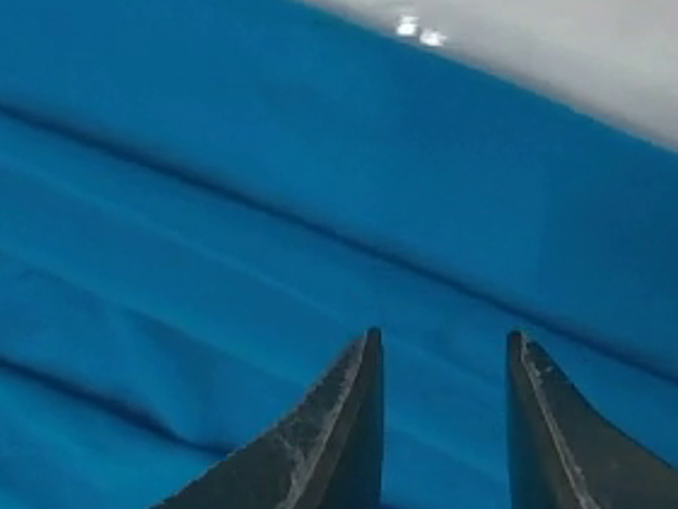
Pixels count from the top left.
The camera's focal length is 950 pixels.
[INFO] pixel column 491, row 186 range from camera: 7.7 inches
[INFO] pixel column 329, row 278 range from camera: 8.4 inches
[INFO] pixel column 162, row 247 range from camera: 8.9 inches
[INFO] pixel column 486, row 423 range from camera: 8.1 inches
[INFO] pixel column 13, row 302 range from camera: 9.8 inches
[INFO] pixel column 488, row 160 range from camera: 7.7 inches
